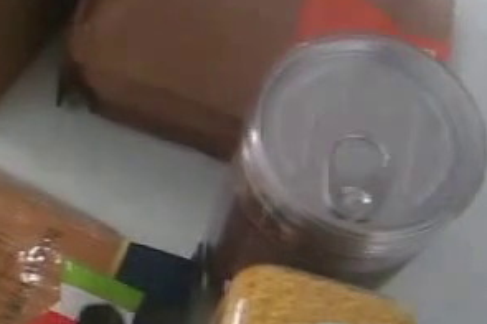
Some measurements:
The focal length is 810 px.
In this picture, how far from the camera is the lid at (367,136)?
25.5 cm.
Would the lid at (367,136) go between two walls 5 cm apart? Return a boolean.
False
